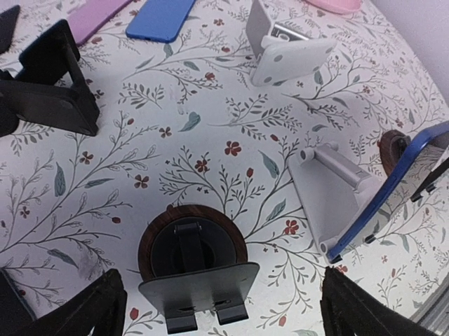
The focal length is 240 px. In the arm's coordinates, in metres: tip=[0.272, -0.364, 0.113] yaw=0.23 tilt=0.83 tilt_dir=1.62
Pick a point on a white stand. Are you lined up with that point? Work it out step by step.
White stand: at (329, 190)
Going straight down, the gripper lands at: (214, 279)
Error right in the image ~ 0.136 m
Error up in the image ~ 0.075 m
Image right, in the arm's axes = (cos(yaw), sin(yaw)) = (cos(0.23), sin(0.23)) = (0.974, 0.228)
Image up, in the arm's axes = (-sin(yaw), cos(yaw)) = (-0.228, 0.974)
Move = error right * image right + error up * image up = 0.136 * (0.974, 0.228) + 0.075 * (-0.228, 0.974) = (0.115, 0.104) m
Goal = tip + move = (0.272, -0.364) + (0.115, 0.104) = (0.387, -0.260) m
Length of the move = sqrt(0.115**2 + 0.104**2) = 0.155 m
Lined up (within 0.02 m)? 0.155 >= 0.02, so no
